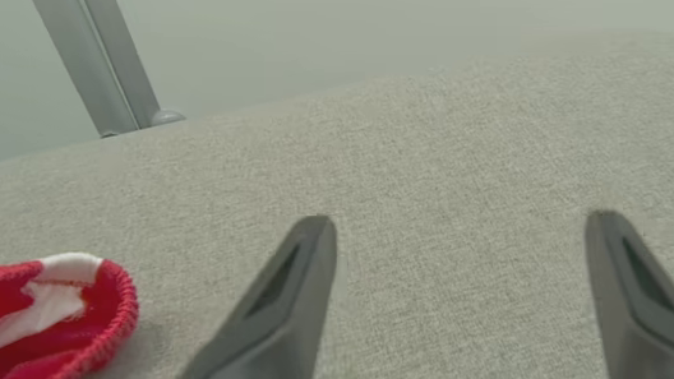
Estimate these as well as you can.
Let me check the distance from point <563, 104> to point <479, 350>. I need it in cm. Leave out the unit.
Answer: 19.4
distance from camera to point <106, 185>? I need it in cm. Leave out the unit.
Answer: 36.3
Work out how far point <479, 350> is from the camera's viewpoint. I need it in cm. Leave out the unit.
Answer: 21.3
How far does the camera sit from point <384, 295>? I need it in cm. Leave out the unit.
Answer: 24.5
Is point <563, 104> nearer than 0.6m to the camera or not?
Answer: yes
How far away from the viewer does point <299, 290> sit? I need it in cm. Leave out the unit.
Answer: 9.4
